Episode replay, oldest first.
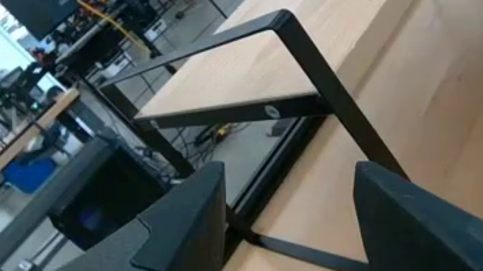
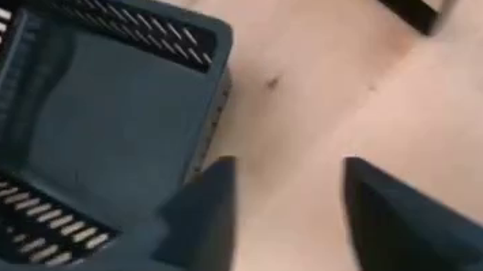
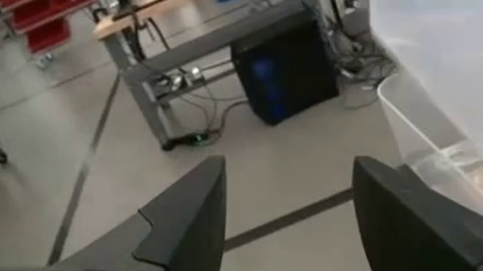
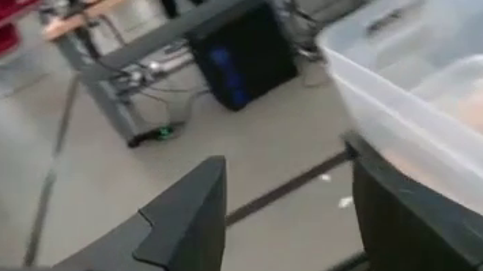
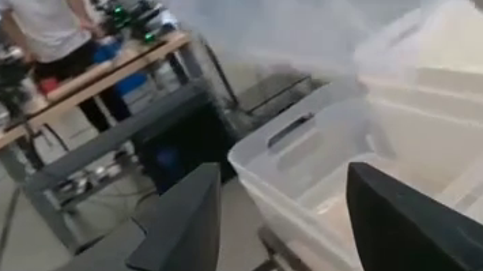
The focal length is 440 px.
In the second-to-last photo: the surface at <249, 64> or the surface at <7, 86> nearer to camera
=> surface at <249, 64>
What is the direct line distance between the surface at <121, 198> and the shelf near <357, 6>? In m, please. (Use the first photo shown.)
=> 2.21
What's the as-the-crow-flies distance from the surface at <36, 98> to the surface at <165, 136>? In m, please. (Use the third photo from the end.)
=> 2.56
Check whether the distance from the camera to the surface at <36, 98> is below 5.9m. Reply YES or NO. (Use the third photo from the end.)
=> YES.
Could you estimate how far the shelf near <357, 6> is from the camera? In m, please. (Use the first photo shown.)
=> 0.21
